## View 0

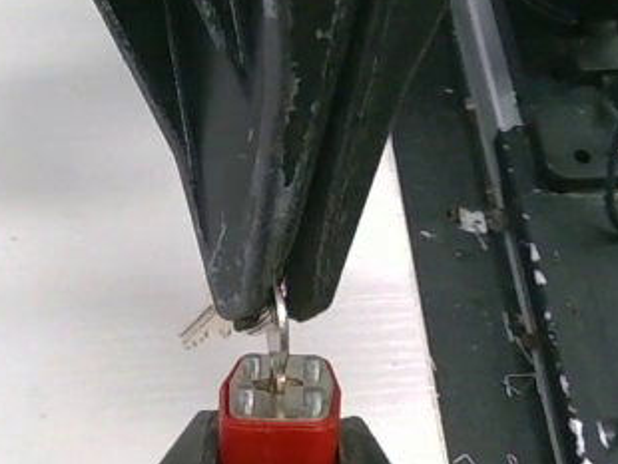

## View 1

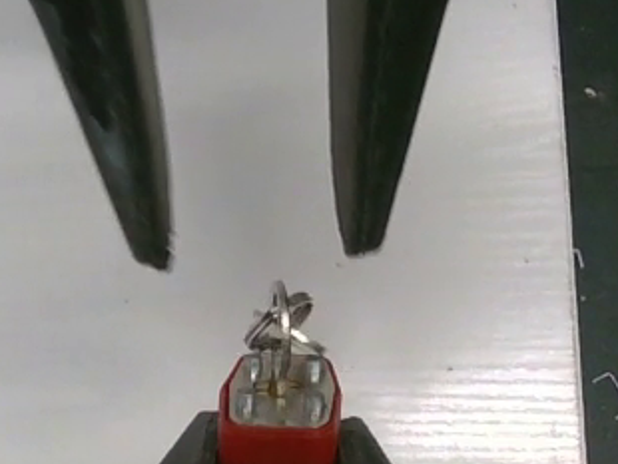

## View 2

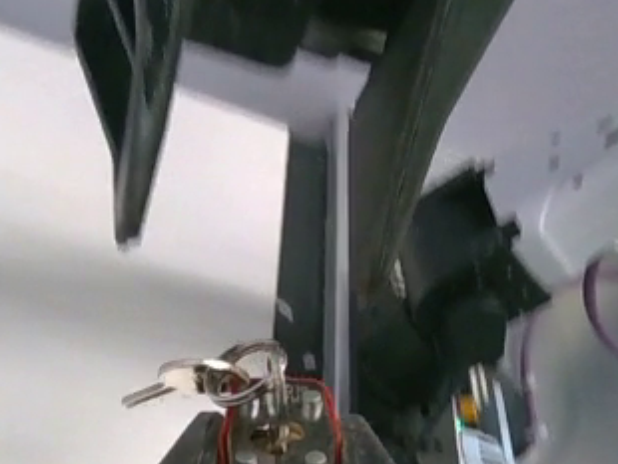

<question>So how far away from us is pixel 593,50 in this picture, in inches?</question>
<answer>27.7</answer>
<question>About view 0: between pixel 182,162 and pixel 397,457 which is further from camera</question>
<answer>pixel 397,457</answer>
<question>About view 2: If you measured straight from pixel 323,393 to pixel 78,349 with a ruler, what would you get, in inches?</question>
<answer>13.7</answer>
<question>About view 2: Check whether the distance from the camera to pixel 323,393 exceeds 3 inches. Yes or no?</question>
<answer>Yes</answer>
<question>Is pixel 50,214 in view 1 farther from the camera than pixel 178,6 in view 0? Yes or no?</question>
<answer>Yes</answer>
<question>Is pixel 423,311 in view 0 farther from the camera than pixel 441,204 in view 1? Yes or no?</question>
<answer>Yes</answer>
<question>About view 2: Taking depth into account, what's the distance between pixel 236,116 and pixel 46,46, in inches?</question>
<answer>6.4</answer>
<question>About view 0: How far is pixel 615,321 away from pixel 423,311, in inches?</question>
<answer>2.7</answer>
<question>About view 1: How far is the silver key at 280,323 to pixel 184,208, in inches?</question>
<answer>5.0</answer>
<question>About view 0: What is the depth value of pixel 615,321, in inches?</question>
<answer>10.9</answer>
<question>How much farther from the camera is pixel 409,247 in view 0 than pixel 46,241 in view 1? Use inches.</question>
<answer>1.6</answer>
